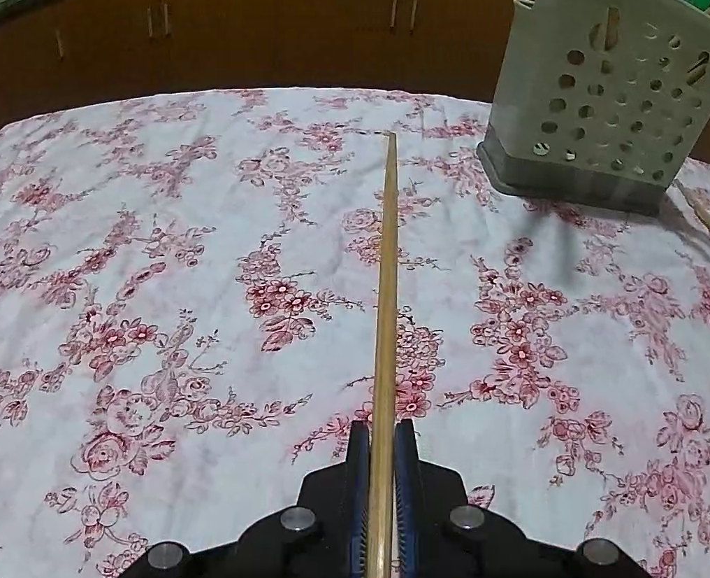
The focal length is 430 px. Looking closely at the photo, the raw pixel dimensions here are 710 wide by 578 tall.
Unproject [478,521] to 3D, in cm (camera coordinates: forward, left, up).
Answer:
(6.9, -2.3, -4.3)

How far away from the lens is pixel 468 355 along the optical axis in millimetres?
152

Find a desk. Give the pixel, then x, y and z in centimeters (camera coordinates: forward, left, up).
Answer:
(104, 264), at (17.4, 11.5, 1.3)

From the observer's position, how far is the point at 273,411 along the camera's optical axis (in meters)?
0.132

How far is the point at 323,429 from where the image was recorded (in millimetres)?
129

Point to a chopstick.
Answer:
(388, 304)

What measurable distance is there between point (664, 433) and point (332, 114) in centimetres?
27.2

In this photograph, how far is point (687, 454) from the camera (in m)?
0.122

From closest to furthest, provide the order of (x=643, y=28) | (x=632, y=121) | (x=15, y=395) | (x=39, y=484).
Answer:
(x=39, y=484), (x=15, y=395), (x=643, y=28), (x=632, y=121)

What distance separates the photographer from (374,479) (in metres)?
0.098

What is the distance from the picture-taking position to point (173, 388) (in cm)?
13.4

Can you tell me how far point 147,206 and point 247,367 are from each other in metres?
0.117

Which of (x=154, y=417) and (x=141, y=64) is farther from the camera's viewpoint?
(x=141, y=64)

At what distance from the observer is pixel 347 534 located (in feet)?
0.229

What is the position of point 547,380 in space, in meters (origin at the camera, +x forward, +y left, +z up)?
(0.145, -0.071, -0.033)

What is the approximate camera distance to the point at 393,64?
48.26 inches

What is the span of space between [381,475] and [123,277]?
0.138 metres

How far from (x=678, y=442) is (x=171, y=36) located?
1.495m

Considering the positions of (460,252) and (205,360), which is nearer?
(205,360)
